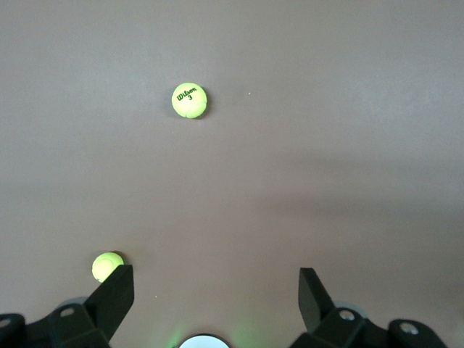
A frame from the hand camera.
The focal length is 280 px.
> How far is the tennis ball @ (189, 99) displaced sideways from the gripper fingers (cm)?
left 7.6
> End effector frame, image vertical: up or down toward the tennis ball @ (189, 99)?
up
